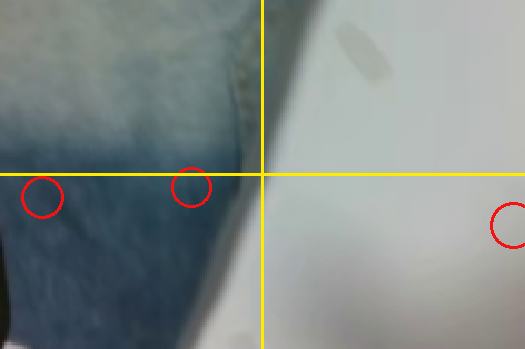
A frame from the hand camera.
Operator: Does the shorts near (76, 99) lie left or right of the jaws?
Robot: left
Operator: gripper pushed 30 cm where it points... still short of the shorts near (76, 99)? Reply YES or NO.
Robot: NO
